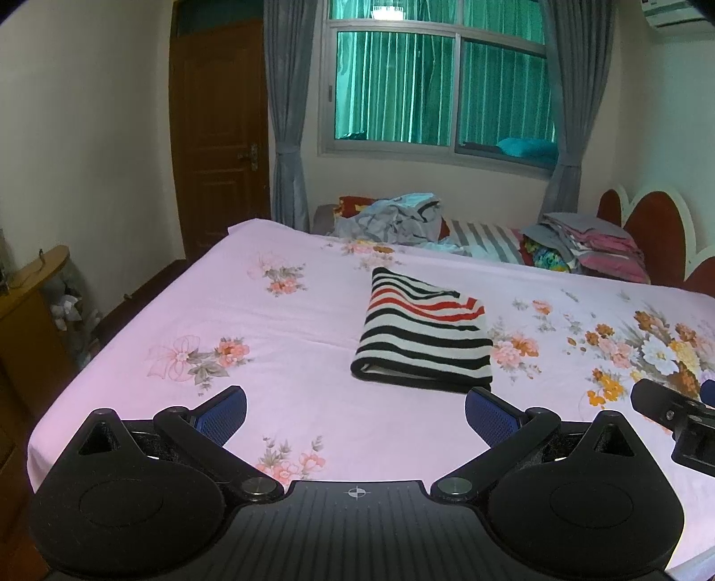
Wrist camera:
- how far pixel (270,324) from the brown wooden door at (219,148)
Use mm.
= 1856
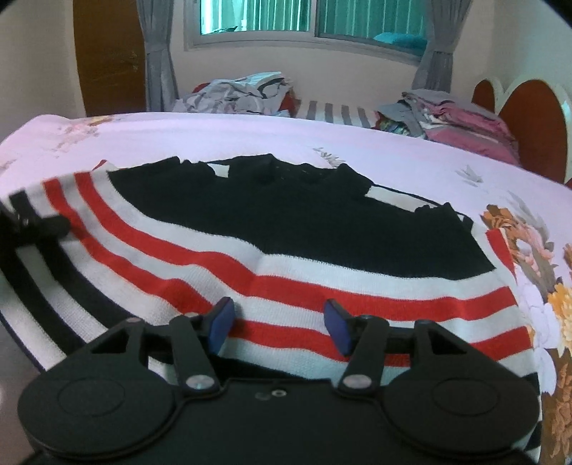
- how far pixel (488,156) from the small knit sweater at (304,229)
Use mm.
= 866
